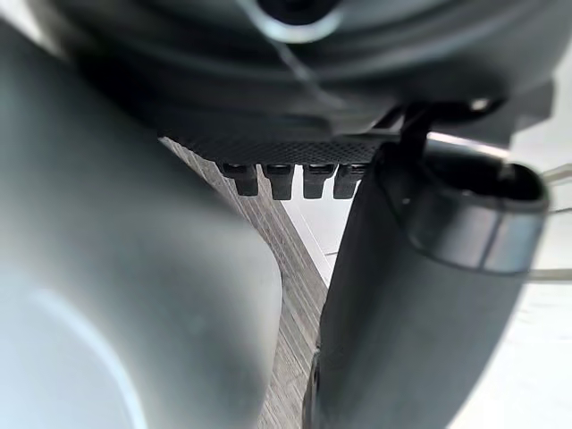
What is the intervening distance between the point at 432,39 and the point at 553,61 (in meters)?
0.023

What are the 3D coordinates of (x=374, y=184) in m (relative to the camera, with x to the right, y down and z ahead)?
(0.015, -0.009, 0.053)

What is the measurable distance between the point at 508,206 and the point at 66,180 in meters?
0.071

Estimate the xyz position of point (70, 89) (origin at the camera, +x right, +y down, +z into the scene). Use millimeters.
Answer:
(-55, -34, 64)

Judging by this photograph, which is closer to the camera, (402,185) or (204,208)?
(402,185)

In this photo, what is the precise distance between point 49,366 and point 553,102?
10.2 cm

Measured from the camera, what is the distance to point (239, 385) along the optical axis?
0.227 feet

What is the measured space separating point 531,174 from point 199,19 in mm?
61

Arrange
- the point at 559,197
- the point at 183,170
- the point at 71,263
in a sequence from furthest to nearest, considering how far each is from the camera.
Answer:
the point at 559,197 → the point at 183,170 → the point at 71,263

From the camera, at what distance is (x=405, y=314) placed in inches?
1.91

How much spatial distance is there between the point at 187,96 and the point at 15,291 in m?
0.044

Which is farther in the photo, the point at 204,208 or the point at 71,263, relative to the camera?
the point at 204,208

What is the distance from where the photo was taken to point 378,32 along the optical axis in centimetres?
3.9

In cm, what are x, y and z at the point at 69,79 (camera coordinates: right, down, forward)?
(-5.6, -3.6, 6.4)

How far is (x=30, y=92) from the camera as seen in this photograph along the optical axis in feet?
0.199

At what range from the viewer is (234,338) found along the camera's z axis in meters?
0.068

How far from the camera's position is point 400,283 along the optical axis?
0.048m

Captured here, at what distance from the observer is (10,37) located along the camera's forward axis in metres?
0.060

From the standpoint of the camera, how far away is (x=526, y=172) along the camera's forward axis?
0.047 meters

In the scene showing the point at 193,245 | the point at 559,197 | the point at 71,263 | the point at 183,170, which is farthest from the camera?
the point at 559,197

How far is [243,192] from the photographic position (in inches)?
5.35

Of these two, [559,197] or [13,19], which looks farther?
[559,197]

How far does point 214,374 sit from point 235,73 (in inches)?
2.53
